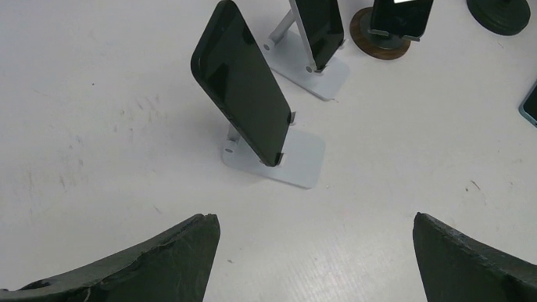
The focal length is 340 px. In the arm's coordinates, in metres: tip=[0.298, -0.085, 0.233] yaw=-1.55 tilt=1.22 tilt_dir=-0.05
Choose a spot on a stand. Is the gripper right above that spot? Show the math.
Stand: pixel (288, 55)
Going straight down, the gripper lands at: (274, 261)
Gap right in the image ≈ 0.005 m
Gap up in the image ≈ 0.254 m
Image right, in the arm's axes = (cos(yaw), sin(yaw)) = (cos(-1.55), sin(-1.55)) = (0.021, -1.000)
Image up, in the arm's axes = (-sin(yaw), cos(yaw)) = (1.000, 0.021)
Move = gap right × image right + gap up × image up = 0.005 × (0.021, -1.000) + 0.254 × (1.000, 0.021) = (0.254, 0.000) m
New position = tip + move = (0.298, -0.085) + (0.254, 0.000) = (0.552, -0.085) m
Distance to move = √(0.254² + 0.000²) = 0.254 m
Lined up (within 0.02 m)? 0.254 ≥ 0.02, so no
